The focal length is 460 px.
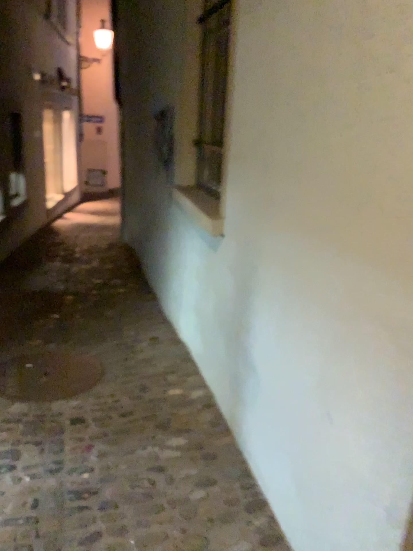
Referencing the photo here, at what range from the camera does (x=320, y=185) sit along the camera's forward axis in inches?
56.7

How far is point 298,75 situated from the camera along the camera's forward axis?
160cm

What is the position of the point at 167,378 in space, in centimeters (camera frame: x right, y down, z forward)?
(-23, 68, 285)

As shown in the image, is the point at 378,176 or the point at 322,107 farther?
the point at 322,107

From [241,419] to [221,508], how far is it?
1.66 ft

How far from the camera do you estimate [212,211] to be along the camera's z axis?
2.91 metres

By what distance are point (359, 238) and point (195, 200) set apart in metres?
1.97

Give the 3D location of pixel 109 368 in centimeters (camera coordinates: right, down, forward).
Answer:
(-62, 64, 299)

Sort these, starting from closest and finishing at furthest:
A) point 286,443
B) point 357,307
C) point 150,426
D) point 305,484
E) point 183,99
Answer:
point 357,307
point 305,484
point 286,443
point 150,426
point 183,99

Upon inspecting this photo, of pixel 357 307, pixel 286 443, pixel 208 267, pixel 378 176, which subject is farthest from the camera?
pixel 208 267

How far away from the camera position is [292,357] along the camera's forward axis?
1658 millimetres

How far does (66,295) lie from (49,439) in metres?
2.25

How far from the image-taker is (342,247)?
1305 millimetres

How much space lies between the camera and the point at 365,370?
117 centimetres

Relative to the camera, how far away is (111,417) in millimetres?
2426

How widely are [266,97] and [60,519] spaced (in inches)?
73.4

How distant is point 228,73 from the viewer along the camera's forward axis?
9.15 ft

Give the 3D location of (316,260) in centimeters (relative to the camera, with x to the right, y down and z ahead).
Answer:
(35, -3, 148)

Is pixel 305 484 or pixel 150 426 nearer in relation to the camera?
pixel 305 484

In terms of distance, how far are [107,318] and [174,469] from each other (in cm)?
199

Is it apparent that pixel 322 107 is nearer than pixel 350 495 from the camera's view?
No

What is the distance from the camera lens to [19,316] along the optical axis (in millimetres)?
3746

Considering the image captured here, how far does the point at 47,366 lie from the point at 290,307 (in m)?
1.91
